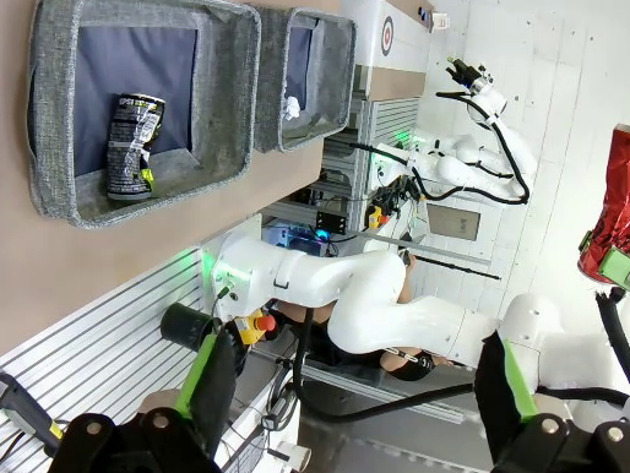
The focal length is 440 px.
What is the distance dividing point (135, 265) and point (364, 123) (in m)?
1.498

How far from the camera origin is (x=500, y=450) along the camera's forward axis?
99mm

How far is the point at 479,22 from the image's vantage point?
2948 mm

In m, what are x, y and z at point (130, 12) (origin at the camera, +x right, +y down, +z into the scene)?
(-0.202, -0.240, 0.410)

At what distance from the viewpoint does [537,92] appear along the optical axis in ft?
9.653

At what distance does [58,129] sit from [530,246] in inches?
142.01

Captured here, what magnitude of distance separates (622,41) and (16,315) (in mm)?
3674

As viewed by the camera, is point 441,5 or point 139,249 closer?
point 139,249

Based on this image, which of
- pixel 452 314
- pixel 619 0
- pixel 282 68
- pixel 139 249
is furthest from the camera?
pixel 619 0

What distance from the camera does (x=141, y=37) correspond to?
441mm

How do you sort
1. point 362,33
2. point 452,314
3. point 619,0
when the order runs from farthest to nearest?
point 619,0 → point 362,33 → point 452,314

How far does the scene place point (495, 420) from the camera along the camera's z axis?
0.107m

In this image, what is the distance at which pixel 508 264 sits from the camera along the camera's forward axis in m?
3.473

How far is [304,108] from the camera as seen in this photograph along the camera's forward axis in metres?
0.859

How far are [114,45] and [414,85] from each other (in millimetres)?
2286

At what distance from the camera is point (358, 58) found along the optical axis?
171.9cm

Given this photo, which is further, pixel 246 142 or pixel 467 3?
pixel 467 3

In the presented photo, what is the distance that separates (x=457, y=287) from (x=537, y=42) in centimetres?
213.5

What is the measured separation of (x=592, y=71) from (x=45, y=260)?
11.515ft

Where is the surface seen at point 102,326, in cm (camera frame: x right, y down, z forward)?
(-36.4, 15.3, 69.1)

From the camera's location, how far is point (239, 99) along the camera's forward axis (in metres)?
0.559

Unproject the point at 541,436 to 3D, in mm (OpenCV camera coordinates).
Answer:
(51, 46, 84)

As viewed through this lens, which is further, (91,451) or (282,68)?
(282,68)
